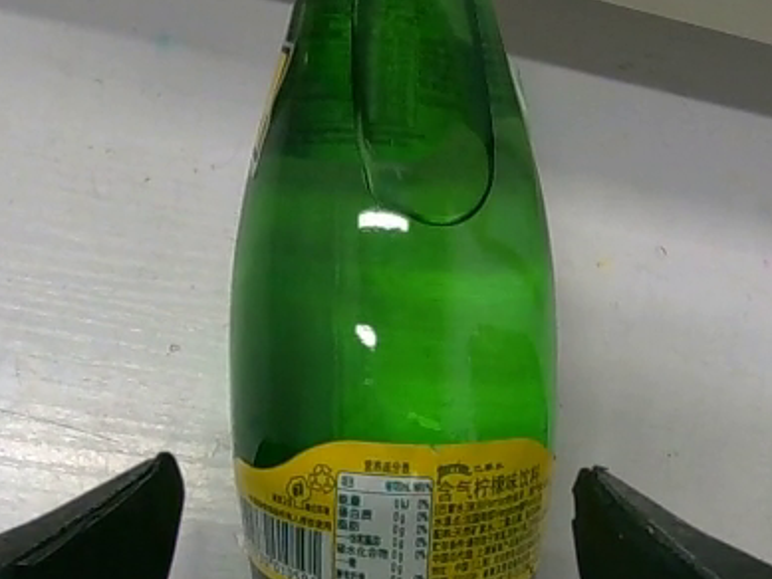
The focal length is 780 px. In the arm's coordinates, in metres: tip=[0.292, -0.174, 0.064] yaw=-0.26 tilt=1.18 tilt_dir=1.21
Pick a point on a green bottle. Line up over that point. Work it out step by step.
Green bottle: pixel (393, 280)
Going straight down, the gripper lands at: (375, 481)
Error right in the image ≈ -0.002 m
Error up in the image ≈ 0.032 m
Image right, in the arm's axes = (cos(yaw), sin(yaw)) = (cos(-0.26), sin(-0.26)) = (0.966, -0.257)
Image up, in the arm's axes = (-sin(yaw), cos(yaw)) = (0.257, 0.966)
Move = error right * image right + error up * image up = -0.002 * (0.966, -0.257) + 0.032 * (0.257, 0.966) = (0.006, 0.031) m
Goal = tip + move = (0.292, -0.174) + (0.006, 0.031) = (0.298, -0.143) m
Distance to move = sqrt(0.006^2 + 0.031^2) = 0.032 m
Lined up to begin with (within 0.02 m)? 0.032 >= 0.02, so no
